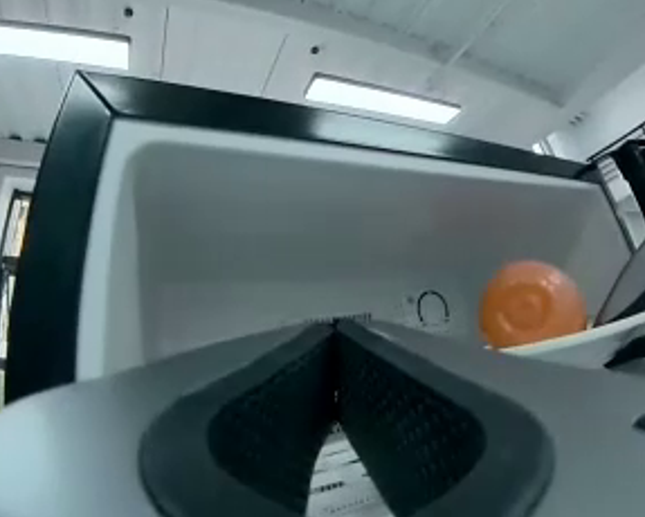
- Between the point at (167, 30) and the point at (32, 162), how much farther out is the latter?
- about 0.82 metres
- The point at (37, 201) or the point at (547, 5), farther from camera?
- the point at (547, 5)
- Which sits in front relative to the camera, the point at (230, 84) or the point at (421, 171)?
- the point at (421, 171)
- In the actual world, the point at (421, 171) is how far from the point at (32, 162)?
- about 3.49 metres
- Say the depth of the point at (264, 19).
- about 1.43 metres
